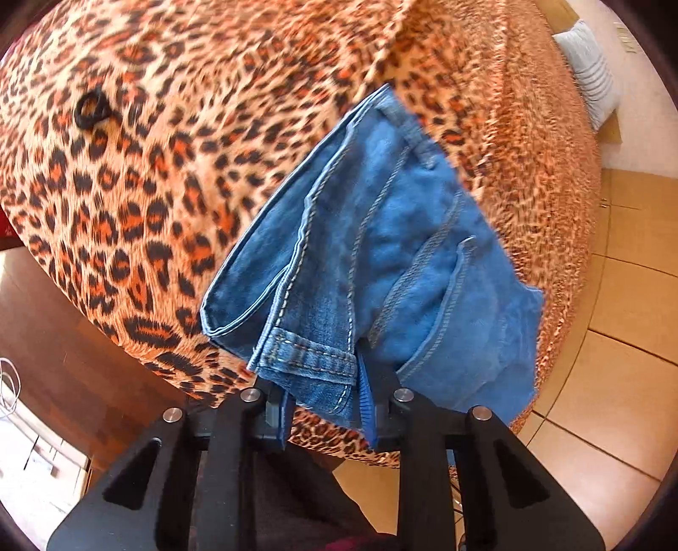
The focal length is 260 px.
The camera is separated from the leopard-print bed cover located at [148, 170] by 12.6 centimetres.
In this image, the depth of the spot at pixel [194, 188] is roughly 14.0 centimetres.
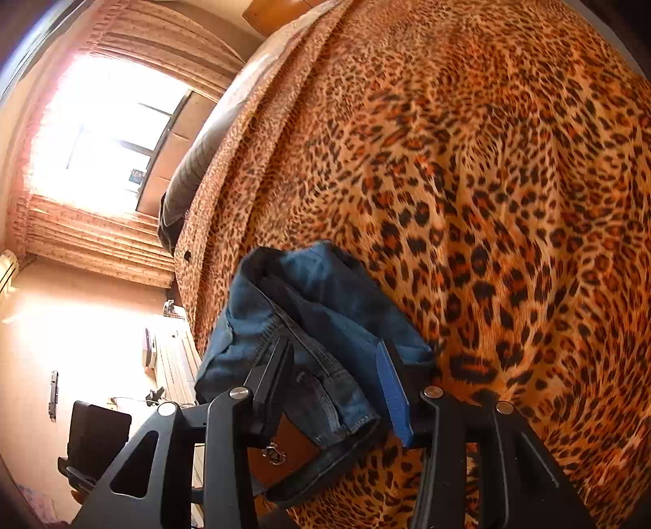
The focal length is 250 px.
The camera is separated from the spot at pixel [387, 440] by 16.7 centimetres.
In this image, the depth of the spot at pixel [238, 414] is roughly 6.6 centimetres.
